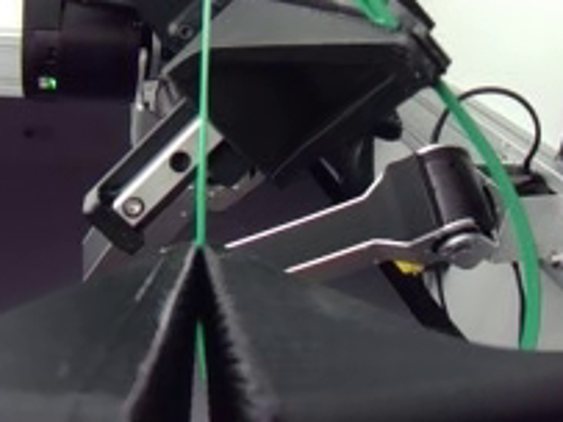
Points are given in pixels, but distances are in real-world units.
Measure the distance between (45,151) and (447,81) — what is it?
2482 millimetres

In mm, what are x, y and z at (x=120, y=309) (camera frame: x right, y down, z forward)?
(-18, 12, 72)

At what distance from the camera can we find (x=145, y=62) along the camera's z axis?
25.9cm

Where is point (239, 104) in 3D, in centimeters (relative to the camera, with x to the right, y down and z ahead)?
(-1.1, -2.9, 17.3)

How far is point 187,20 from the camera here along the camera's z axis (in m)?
0.198

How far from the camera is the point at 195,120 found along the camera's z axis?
0.188 meters

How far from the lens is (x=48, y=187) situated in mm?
2616

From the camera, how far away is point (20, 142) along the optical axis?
9.067ft

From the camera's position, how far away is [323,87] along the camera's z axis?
0.532ft

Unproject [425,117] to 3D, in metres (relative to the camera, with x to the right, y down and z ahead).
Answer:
(0.159, -0.098, 0.677)

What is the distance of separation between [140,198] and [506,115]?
19.51 inches

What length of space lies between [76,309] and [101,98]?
214mm

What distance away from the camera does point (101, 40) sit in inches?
9.75

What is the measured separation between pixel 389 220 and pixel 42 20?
29.5cm

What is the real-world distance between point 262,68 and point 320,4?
3.0 centimetres

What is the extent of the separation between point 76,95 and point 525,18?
0.455 metres

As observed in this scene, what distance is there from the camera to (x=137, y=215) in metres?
0.191

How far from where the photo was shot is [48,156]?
2823mm
